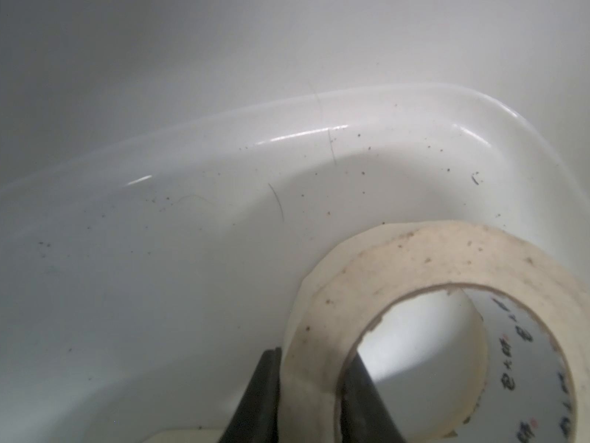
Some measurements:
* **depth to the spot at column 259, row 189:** 4.2 in.
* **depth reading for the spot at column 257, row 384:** 2.9 in.
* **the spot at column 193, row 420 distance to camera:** 4.2 in.
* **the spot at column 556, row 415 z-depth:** 3.2 in.
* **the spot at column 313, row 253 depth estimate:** 4.3 in.
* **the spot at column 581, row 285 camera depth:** 3.0 in.
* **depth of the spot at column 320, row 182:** 4.3 in.
